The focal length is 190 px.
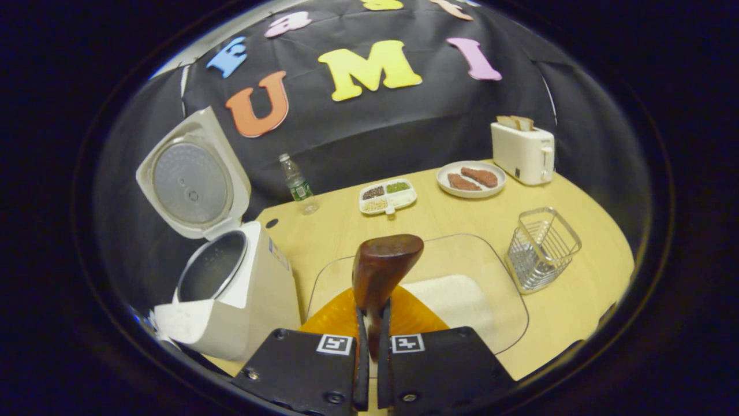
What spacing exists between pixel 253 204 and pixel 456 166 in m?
0.861

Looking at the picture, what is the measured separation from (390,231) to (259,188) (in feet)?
2.176

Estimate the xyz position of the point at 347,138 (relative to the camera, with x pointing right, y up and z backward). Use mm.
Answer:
(-90, 319, -654)

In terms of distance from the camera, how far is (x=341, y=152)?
683 mm

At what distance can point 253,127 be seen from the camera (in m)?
0.597

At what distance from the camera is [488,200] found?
389 mm

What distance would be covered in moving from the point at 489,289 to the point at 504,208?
0.751ft

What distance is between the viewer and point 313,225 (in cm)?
53.1

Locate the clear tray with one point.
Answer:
[508, 323]

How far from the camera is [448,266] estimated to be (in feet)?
0.928

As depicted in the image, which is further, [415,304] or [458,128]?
[458,128]

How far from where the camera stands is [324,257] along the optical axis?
394mm

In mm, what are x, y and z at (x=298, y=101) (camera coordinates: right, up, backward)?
(-283, 491, -567)

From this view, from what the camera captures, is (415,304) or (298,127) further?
(298,127)

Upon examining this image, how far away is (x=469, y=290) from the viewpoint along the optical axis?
229 mm

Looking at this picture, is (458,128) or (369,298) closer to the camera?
(369,298)

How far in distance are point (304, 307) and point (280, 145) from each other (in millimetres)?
679

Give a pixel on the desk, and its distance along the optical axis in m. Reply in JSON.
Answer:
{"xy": [462, 219], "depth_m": 0.367}

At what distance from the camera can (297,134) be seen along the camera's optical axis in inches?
25.15
